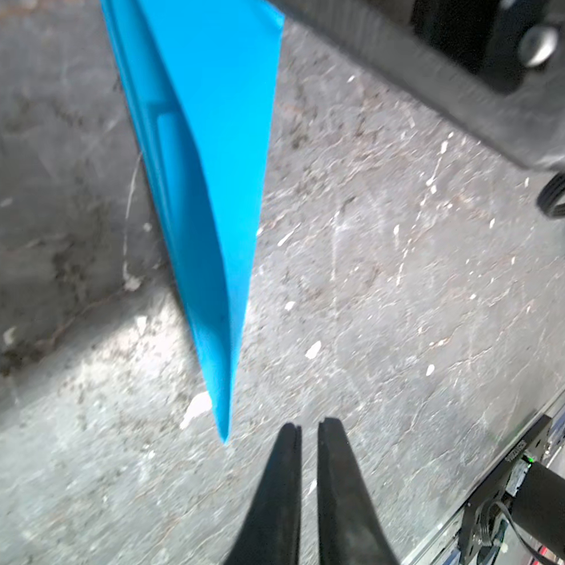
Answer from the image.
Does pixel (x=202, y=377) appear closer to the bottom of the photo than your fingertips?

no

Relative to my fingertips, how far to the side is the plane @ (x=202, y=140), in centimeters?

2.9 cm left

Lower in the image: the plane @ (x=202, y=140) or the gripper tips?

the gripper tips

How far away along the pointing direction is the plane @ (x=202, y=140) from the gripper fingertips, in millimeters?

45 mm

